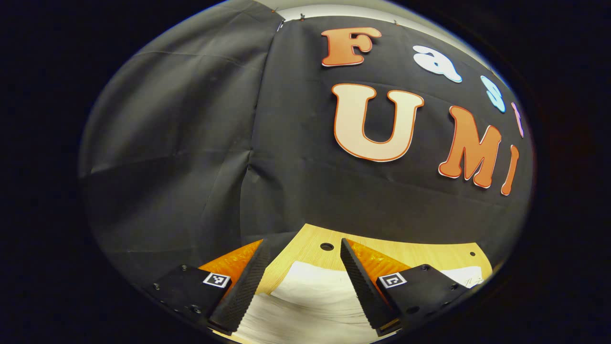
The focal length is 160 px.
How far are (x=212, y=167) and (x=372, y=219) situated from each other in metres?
0.67

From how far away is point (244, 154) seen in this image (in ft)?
1.87

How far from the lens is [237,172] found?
0.56m

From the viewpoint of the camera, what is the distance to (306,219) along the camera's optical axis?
69.6 centimetres

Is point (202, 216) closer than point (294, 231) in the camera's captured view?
Yes

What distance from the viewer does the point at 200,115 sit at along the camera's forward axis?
1.266 feet

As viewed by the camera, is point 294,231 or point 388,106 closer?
point 388,106

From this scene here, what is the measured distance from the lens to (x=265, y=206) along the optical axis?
25.49 inches

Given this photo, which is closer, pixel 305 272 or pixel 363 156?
pixel 305 272

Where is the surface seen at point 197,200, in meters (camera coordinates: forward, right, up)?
(0.443, -0.392, -0.103)

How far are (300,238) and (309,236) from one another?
4.4cm

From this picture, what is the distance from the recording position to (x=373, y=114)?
0.47m

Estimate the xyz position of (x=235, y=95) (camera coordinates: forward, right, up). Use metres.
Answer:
(0.459, -0.267, 0.343)

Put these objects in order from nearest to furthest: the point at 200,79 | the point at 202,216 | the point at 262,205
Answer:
1. the point at 200,79
2. the point at 202,216
3. the point at 262,205

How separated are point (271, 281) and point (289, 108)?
68.4 centimetres

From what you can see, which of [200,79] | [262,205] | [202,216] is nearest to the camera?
[200,79]

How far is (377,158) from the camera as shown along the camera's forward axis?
1.652 ft

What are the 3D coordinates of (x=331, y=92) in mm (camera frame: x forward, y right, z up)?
(509, 98, 365)

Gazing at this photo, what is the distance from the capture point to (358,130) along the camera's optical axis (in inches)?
19.87

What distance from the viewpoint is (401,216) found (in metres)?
0.53

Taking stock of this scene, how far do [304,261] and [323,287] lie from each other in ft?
0.47

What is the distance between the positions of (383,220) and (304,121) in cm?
56.3

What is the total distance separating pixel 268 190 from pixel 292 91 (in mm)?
478
